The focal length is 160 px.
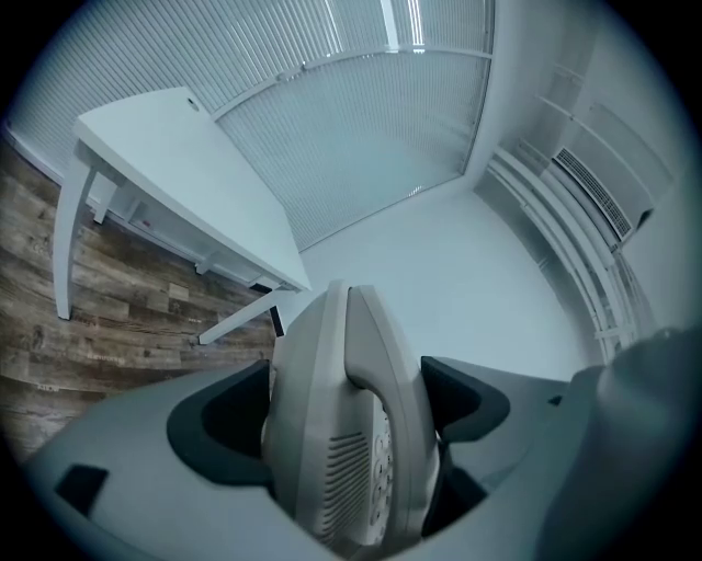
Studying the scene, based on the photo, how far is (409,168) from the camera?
1082 millimetres

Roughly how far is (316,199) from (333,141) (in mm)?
390

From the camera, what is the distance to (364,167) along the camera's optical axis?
957 millimetres

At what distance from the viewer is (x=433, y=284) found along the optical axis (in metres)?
1.233

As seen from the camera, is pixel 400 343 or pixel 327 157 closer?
pixel 400 343

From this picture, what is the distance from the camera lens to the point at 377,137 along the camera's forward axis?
0.798 metres

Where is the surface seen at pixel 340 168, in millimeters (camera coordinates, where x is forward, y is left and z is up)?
(903, 70, 690)

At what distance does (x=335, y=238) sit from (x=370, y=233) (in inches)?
12.00

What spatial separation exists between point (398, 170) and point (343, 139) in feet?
1.663

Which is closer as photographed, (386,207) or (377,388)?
(377,388)

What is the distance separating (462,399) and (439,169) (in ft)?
5.463

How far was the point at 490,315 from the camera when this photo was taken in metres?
1.114

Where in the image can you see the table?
(177,164)

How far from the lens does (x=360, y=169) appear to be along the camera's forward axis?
0.959m

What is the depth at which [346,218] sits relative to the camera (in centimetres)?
130.5

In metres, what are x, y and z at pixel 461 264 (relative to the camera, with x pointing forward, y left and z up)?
(1.227, -0.905, 0.130)

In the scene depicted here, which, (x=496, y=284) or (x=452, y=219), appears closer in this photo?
(x=496, y=284)

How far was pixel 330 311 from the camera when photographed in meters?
0.105
